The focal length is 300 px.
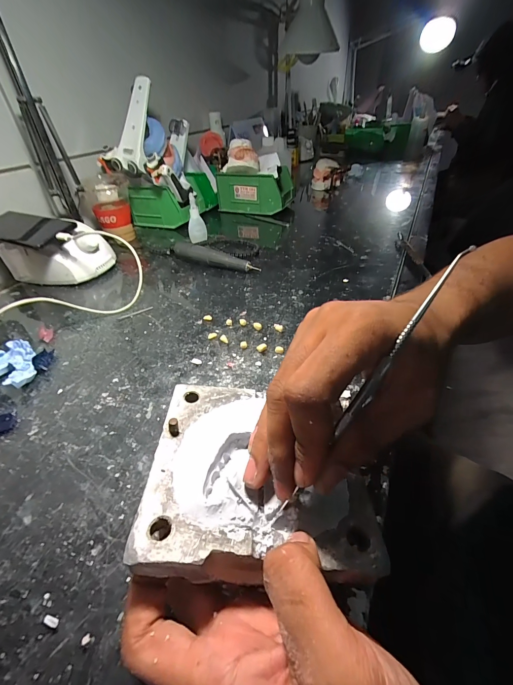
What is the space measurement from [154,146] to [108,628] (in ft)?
2.21

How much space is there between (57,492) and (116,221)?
1.703 feet

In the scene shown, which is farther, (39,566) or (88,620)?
(39,566)

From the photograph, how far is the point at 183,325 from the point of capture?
1.240ft

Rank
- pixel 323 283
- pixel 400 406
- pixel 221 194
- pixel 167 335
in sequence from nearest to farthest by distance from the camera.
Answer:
1. pixel 400 406
2. pixel 167 335
3. pixel 323 283
4. pixel 221 194

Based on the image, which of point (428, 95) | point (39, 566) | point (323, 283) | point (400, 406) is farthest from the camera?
point (428, 95)

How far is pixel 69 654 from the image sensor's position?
155mm

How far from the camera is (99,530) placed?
0.656 ft

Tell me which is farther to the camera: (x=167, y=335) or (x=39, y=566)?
(x=167, y=335)

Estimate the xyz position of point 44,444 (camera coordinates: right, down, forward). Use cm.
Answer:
(-18.2, 8.8, 25.4)

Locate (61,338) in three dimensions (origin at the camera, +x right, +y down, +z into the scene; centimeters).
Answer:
(-24.4, -0.5, 37.0)

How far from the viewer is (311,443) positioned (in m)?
0.13

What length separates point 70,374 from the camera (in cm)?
31.9

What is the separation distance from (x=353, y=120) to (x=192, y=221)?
1405 millimetres

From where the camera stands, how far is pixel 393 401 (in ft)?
0.48

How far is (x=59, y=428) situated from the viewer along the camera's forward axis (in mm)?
265

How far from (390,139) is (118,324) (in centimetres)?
136.6

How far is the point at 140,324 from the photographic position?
1.266 ft

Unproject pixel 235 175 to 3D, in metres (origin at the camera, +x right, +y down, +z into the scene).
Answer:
(-0.047, -0.385, 0.682)

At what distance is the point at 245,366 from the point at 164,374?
0.09 metres

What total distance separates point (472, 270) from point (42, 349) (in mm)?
446

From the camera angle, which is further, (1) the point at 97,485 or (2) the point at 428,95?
(2) the point at 428,95

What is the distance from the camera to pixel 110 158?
58.4cm
